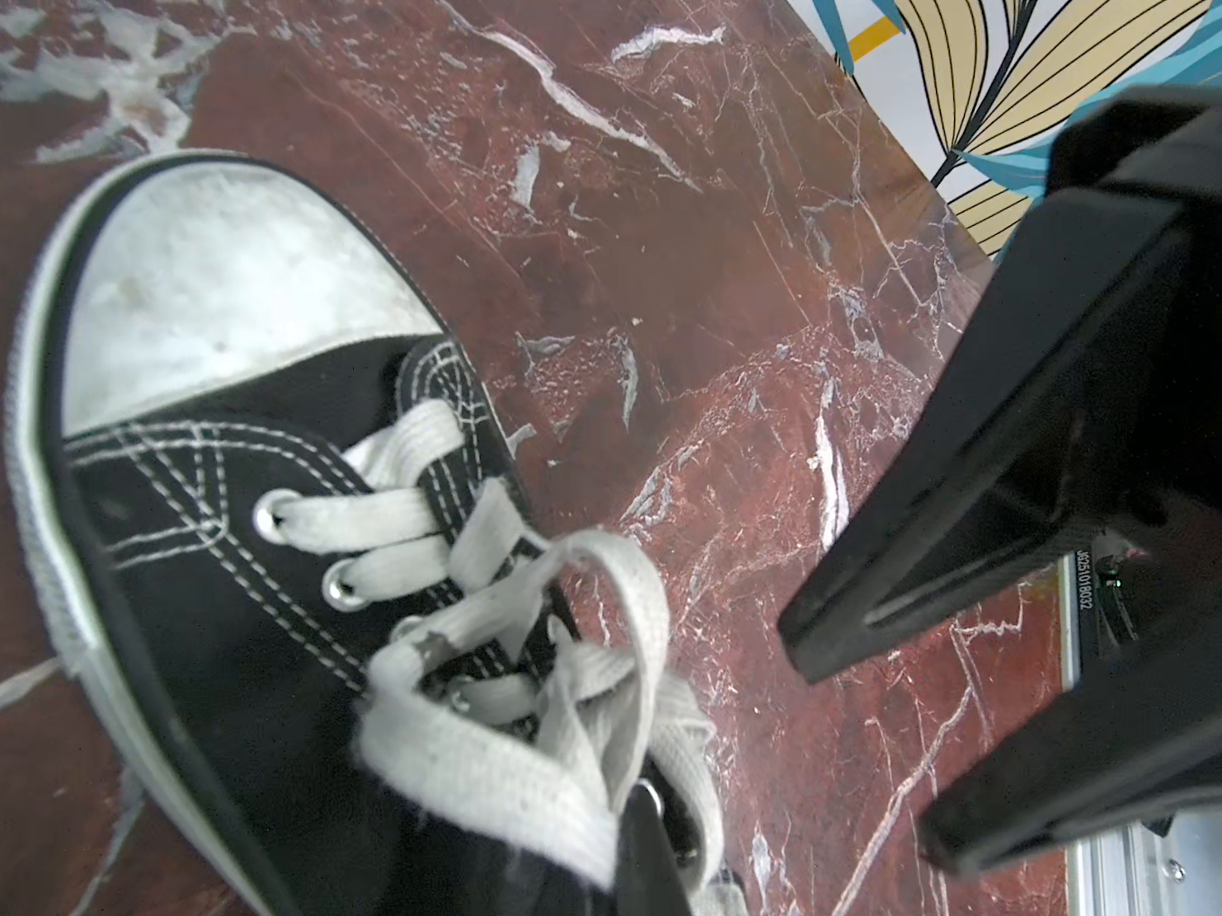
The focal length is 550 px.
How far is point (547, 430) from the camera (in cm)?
18.2
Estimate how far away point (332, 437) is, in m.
0.108
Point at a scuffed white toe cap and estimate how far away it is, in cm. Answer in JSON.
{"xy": [232, 276], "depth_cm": 10.5}
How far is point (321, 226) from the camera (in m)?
0.118
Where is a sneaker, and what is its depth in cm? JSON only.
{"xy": [292, 565], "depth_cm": 10.4}
